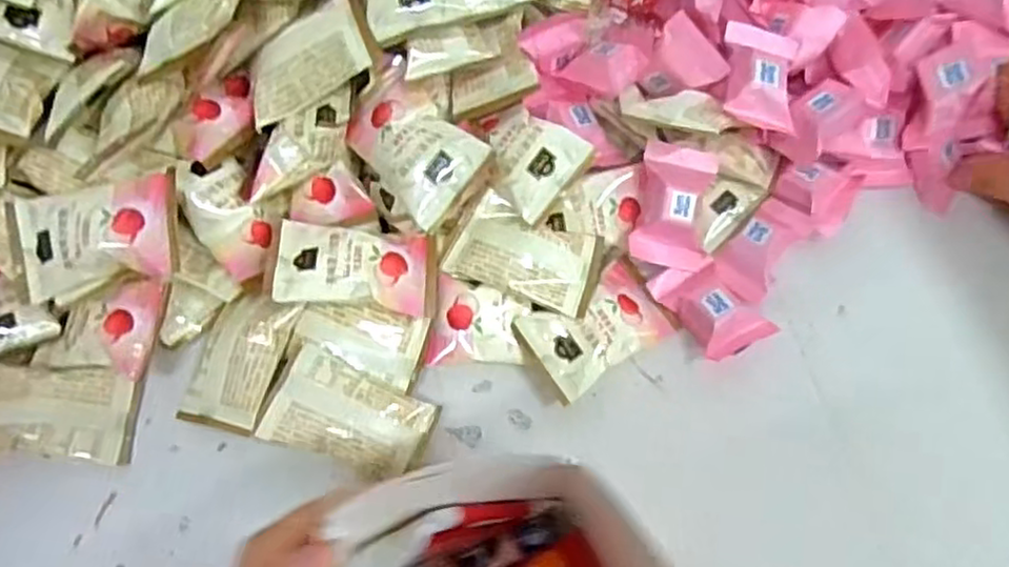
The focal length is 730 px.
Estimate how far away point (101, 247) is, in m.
0.285
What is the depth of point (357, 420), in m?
0.302
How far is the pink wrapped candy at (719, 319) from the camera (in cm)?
33.4
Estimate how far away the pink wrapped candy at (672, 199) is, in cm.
33.5
